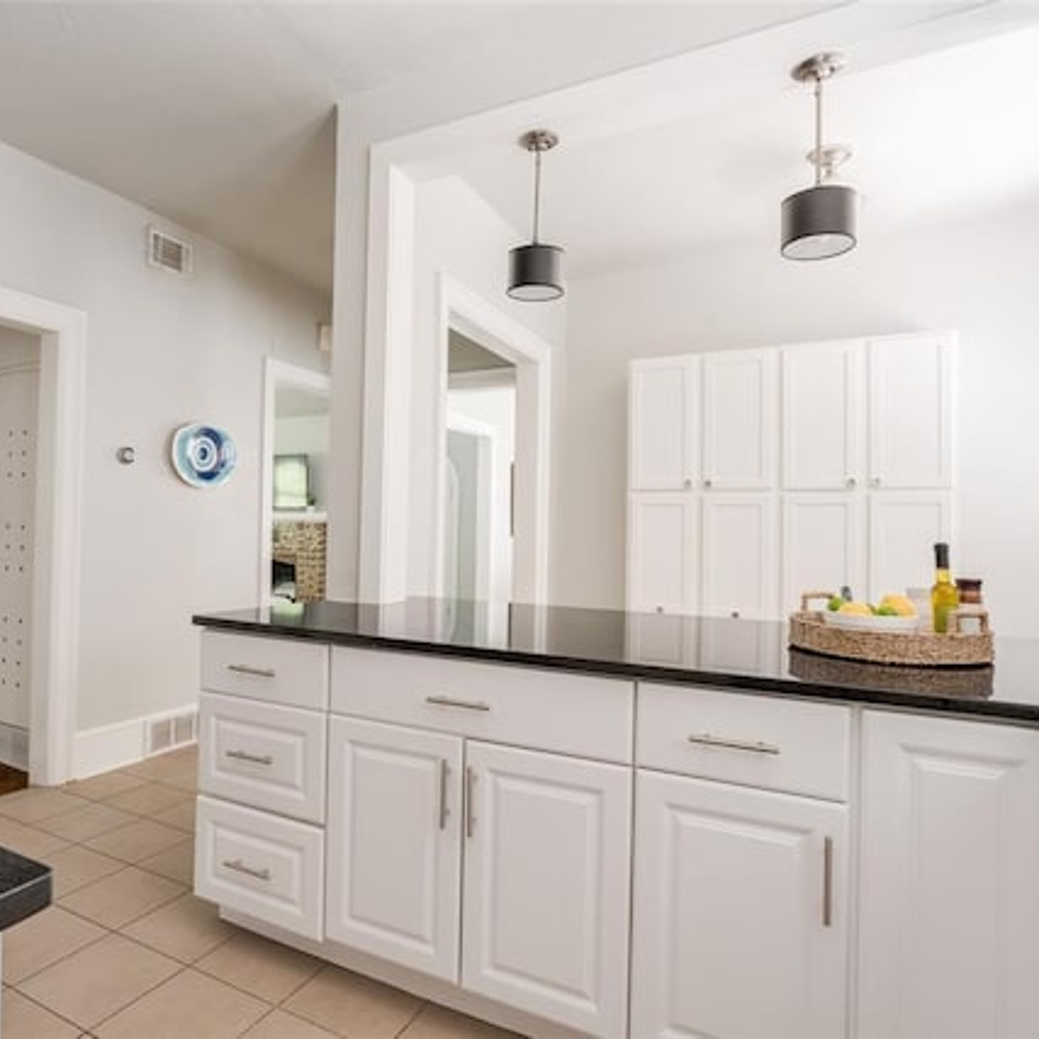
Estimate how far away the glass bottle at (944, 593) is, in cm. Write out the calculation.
Opposite edges: (943, 541), (943, 634)
Real size ~ 19.5 cm
Size in pixels = 634 - 541 = 93 px
Focal length ~ 730 px
Depth = focal length * real size / size in pixels = 730 * 19.5 / 93 = 153.1 cm
